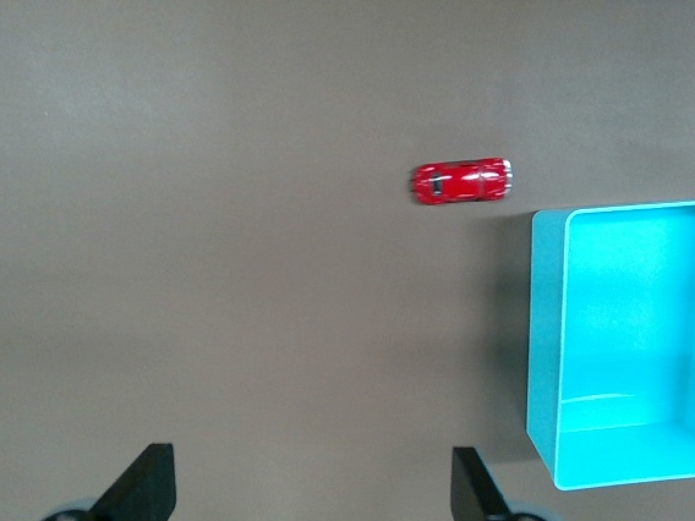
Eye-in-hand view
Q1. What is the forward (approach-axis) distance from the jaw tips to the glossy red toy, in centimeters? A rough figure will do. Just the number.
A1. 39

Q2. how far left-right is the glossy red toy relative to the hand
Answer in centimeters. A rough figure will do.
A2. right by 17

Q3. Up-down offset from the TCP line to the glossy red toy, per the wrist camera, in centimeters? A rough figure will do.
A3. up by 14

